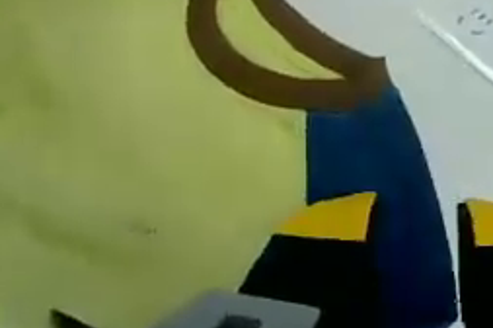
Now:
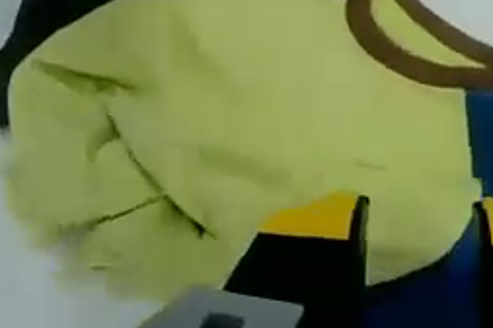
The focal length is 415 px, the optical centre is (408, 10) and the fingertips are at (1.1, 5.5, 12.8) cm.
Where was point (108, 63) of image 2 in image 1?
out of view
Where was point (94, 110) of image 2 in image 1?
out of view
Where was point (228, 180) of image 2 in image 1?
[49, 230]
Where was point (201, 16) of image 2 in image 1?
[42, 23]
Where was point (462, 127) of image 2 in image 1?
[300, 162]
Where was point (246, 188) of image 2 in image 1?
[64, 241]
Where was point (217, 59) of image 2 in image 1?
[51, 76]
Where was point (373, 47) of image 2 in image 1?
[210, 56]
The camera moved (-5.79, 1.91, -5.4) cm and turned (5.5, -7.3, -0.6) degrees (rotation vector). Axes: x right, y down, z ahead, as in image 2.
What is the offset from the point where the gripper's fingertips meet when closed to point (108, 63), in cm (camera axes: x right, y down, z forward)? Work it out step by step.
In image 1: out of view, so can't triangulate
Depth by eye ≈ 19.2 cm
Right of the camera ≈ -17.4 cm
Down from the camera ≈ 3.1 cm
Offset = (right, down, depth) − fingertips = (-17.4, 3.1, 19.2) − (1.1, 5.5, 12.8) = (-18.5, -2.4, 6.4) cm
Between the fingers? no
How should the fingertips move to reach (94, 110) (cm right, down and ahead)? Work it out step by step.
In image 1: out of view, so can't triangulate
Depth by eye ≈ 16.4 cm
Right of the camera ≈ -16.3 cm
Down from the camera ≈ 5.1 cm
Offset = (right, down, depth) − fingertips = (-16.3, 5.1, 16.4) − (1.1, 5.5, 12.8) = (-17.4, -0.4, 3.6) cm
Between the fingers? no
